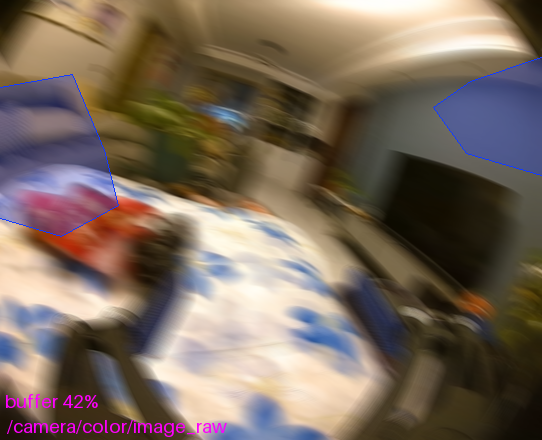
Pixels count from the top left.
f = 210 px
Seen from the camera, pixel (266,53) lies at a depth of 3.26 meters.
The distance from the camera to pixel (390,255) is 1.49 meters.
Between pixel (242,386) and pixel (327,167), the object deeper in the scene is pixel (327,167).
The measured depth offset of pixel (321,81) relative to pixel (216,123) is 0.98 meters.
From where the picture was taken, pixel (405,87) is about 2.00 meters away.
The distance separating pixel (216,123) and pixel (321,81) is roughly 2.73 meters.
